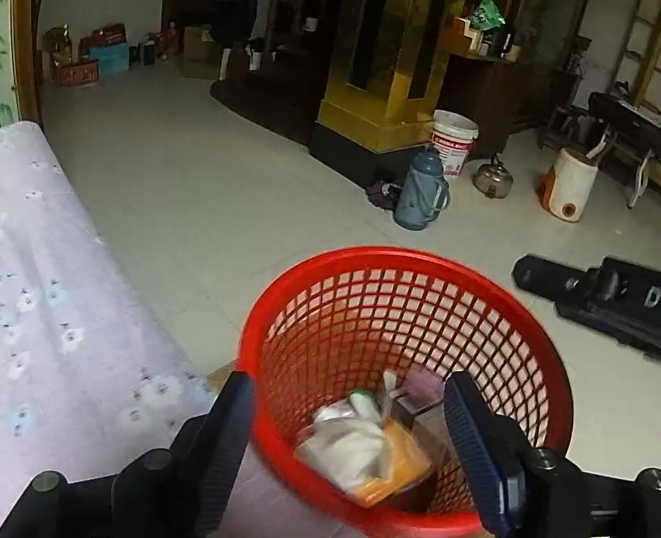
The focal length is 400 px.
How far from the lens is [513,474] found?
0.225 feet

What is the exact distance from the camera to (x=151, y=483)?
0.067 m

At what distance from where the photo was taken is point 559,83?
3.463 meters

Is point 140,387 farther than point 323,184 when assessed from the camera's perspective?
No

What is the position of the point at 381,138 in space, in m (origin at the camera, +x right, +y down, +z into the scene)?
(0.243, -0.632, 1.880)

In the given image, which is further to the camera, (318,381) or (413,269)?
(318,381)

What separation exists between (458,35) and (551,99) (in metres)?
2.484

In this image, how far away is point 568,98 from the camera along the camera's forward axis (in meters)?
3.568

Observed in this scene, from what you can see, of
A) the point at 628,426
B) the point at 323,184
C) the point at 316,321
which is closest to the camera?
the point at 316,321

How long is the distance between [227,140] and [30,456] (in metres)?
2.323

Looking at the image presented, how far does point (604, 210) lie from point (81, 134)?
3.729 meters

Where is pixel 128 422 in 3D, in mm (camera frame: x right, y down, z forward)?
(-112, 83, 190)

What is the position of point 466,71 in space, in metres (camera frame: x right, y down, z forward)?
(0.799, -1.185, 2.106)

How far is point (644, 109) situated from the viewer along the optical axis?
128.74 inches

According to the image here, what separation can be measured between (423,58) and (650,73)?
3.577m

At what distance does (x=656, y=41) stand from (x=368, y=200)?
13.603ft

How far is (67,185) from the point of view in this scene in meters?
0.375

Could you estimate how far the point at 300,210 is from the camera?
1800mm

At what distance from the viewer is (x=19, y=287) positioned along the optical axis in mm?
254

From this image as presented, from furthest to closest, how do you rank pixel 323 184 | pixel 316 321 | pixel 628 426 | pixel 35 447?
pixel 323 184 → pixel 628 426 → pixel 316 321 → pixel 35 447

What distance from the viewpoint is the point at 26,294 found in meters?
0.249

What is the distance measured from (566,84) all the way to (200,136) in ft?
12.348

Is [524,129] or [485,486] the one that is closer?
[485,486]
